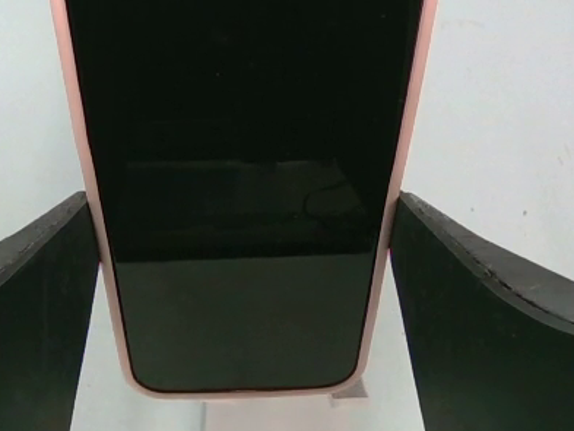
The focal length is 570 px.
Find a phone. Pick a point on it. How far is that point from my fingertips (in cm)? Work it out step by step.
Where the fingertips would meet: at (245, 205), depth ≈ 14.9 cm
Phone: at (246, 24), depth ≈ 11.3 cm
Ahead = object depth − fingertip depth = 11.3 − 14.9 = -3.6 cm
Right of the fingertips ≈ 0.0 cm
Down from the fingertips ≈ -4.0 cm
Total distance = √(ahead² + right² + down²) = √((-3.6)² + 0.0² + (-4.0)²) = 5.4 cm
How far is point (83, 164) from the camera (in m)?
0.13
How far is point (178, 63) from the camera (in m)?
0.12
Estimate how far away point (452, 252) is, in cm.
10.2
